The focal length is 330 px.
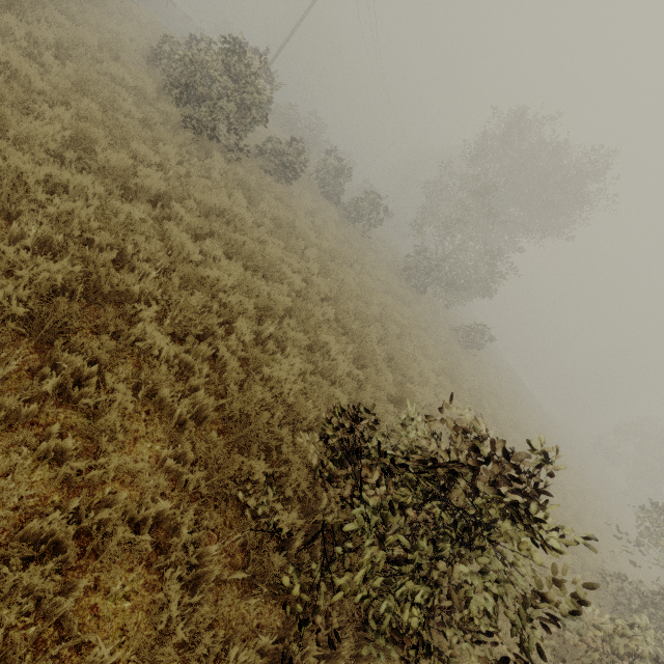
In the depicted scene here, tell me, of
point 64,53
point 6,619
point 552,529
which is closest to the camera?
point 6,619

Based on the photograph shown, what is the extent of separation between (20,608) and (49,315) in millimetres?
2462

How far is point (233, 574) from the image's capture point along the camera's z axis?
10.4ft

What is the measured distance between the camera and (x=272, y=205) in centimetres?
1195

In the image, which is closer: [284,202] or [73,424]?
[73,424]

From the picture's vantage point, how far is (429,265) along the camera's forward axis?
22.1m

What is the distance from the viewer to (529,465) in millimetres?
3186

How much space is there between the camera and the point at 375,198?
21859 mm

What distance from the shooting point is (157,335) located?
13.9 feet

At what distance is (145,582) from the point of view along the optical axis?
2.86 meters

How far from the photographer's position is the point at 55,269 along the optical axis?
3537 millimetres

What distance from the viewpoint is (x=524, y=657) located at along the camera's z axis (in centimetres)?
250

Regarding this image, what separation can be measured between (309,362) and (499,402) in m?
14.6

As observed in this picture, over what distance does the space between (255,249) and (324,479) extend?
5065 mm

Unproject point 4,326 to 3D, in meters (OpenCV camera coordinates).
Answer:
(-3.34, -0.06, 3.39)

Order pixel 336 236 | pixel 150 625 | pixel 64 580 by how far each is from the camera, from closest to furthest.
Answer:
pixel 64 580, pixel 150 625, pixel 336 236

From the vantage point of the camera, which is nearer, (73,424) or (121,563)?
(121,563)

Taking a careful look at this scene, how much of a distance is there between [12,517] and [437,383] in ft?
38.9

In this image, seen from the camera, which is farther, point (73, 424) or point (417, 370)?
point (417, 370)

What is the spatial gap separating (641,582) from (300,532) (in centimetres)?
1132

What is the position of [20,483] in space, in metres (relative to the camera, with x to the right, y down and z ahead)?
(-2.54, 1.24, 2.71)
